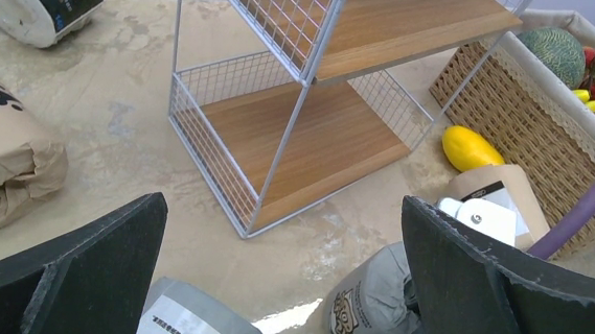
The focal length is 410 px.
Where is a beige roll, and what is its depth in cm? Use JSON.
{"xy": [16, 164], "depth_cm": 34.7}
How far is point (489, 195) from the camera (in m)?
0.485
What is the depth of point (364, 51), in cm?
31.8
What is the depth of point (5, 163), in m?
0.339
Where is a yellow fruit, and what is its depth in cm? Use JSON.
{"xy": [468, 151], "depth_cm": 60.2}
